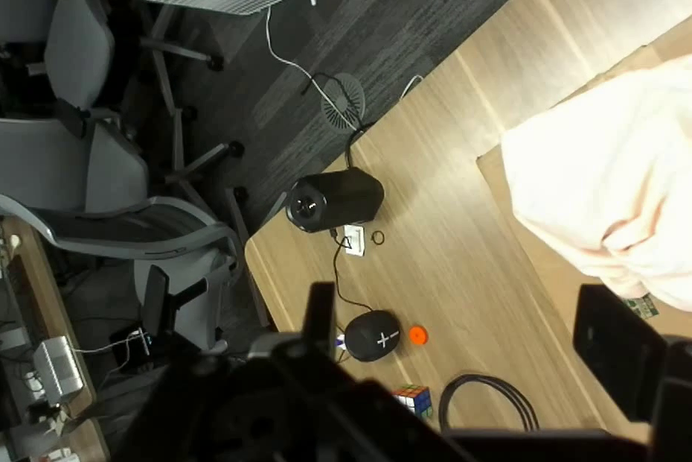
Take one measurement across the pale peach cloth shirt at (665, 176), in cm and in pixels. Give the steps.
True size ≈ 22.2 cm
Endpoints: (665, 62), (665, 302)
Size in pixels = 302 - 62 = 240 px
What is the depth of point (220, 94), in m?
2.595
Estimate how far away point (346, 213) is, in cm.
105.5
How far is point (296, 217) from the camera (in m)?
1.052
